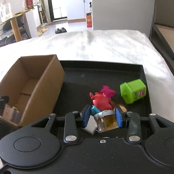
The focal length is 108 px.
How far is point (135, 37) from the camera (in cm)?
54.0
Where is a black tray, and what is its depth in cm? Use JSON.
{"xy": [100, 68], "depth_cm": 34.4}
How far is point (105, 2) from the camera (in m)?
1.165
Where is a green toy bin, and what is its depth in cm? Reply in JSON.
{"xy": [133, 91], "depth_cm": 23.1}
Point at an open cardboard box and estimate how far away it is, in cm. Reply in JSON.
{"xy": [32, 80], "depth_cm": 30.5}
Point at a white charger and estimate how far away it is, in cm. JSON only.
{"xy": [90, 125], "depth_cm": 20.6}
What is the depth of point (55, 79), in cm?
23.7
